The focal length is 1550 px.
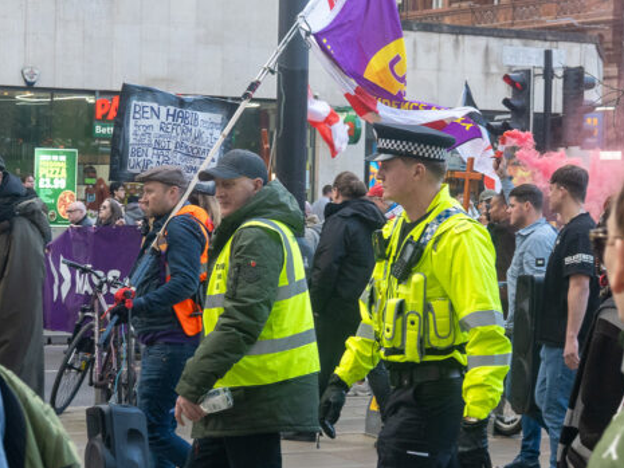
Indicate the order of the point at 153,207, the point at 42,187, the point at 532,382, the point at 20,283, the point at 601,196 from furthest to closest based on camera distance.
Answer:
the point at 42,187
the point at 601,196
the point at 532,382
the point at 153,207
the point at 20,283

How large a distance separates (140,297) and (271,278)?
89.6 inches

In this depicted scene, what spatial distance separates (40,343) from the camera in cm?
672

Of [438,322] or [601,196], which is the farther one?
[601,196]

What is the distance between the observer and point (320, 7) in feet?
33.7

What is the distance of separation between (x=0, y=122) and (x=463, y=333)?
21.3m

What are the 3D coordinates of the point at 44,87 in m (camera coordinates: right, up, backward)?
(-4.48, 2.45, -26.05)

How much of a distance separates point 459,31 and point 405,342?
25.0m

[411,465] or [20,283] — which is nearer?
[411,465]

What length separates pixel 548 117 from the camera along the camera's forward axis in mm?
16689

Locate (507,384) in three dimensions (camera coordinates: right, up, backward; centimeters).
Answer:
(148, -113, -1170)

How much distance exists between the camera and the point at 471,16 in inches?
2719

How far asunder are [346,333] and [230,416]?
4809 mm

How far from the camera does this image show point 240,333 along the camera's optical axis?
5770 mm

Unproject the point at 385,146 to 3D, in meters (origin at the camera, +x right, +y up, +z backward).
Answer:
(0.27, 0.32, -5.65)

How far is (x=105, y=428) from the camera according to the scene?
4.78 metres

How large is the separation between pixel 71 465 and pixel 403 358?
2723mm

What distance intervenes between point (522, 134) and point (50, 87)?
11883 mm

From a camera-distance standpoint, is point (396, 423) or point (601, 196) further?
point (601, 196)

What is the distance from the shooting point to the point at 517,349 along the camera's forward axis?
10.3 metres

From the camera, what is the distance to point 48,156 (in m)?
26.3

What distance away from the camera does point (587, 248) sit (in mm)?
9026

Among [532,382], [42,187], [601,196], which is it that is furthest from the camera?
[42,187]
